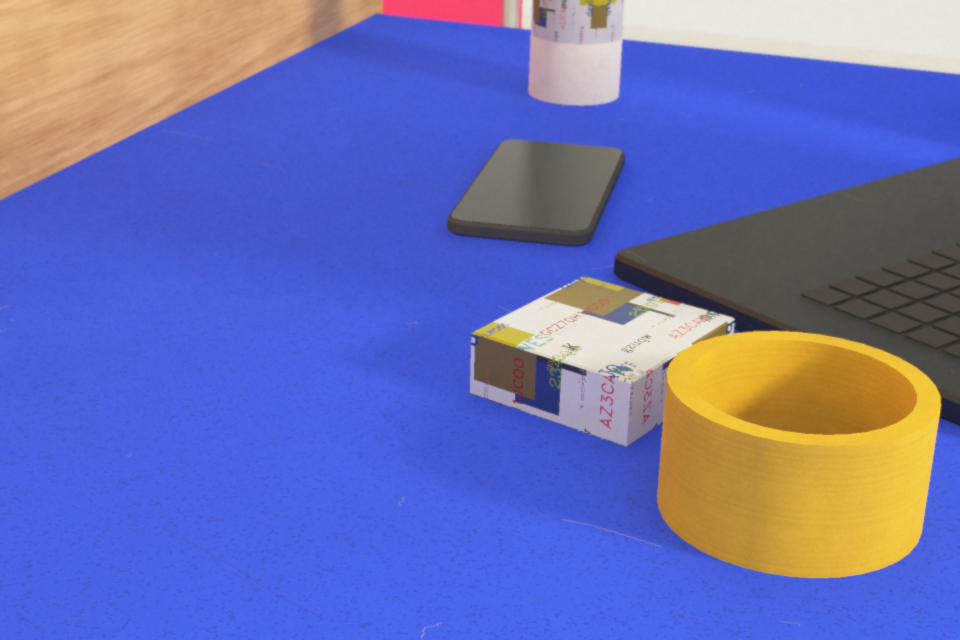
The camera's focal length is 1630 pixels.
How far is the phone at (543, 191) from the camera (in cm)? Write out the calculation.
Actual span ≈ 7.4 cm
Edge pixels: (470, 185), (609, 198)
Apparent span = √((609 − 470)² + (198 − 185)²) = 140 px
Distance = focal length × actual span / apparent span = 1630 × 7.4 / 140 = 86.2 cm
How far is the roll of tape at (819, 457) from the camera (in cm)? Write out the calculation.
Actual span ≈ 8.9 cm
Edge pixels: (662, 435), (930, 473)
Apparent span = √((930 − 662)² + (473 − 435)²) = 271 px
Distance = focal length × actual span / apparent span = 1630 × 8.9 / 271 = 53.5 cm
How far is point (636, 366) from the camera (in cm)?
61.1
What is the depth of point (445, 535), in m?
0.546
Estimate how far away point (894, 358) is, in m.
0.573
